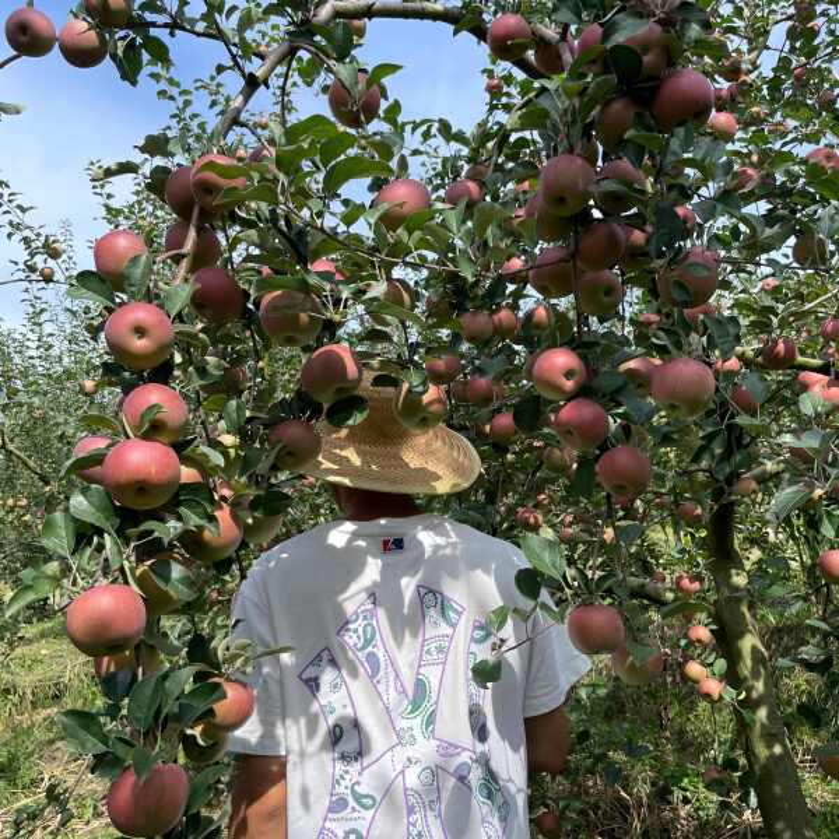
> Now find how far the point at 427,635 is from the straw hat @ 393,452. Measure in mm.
approx 418 millimetres
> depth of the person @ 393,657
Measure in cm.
Approximately 204.1 centimetres.
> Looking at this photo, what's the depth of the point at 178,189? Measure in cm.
The depth is 182.4 centimetres.
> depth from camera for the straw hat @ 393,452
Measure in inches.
91.6 inches, roughly.
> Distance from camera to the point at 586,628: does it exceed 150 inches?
no
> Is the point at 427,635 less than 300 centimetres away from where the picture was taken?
yes
